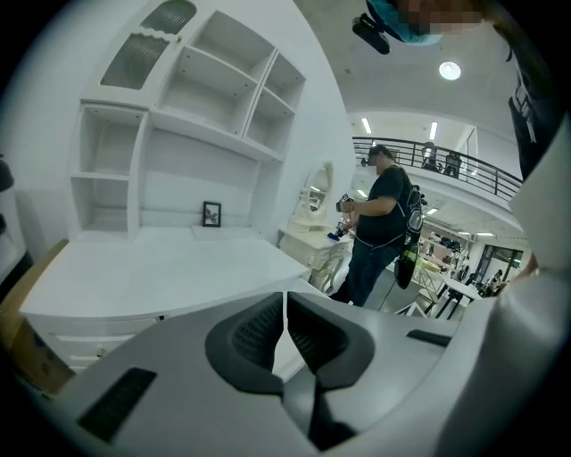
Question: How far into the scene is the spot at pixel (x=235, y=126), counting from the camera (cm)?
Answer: 58.9

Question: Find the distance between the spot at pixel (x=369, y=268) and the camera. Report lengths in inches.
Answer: 36.4

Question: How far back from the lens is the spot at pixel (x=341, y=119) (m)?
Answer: 1.529

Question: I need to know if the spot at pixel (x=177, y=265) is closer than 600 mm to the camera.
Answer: Yes

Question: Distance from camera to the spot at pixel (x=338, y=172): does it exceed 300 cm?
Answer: No

